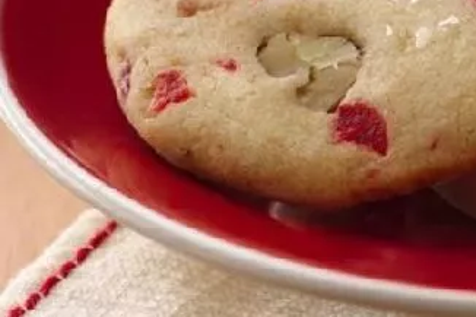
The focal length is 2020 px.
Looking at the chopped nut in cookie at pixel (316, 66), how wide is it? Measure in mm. Approximately 8 millimeters
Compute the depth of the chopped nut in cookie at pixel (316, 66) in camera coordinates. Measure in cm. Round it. Approximately 24 centimeters
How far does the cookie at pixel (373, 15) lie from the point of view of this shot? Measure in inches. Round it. Approximately 10 inches
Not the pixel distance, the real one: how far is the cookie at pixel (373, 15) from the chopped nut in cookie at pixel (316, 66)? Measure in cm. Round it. Approximately 1 centimeter
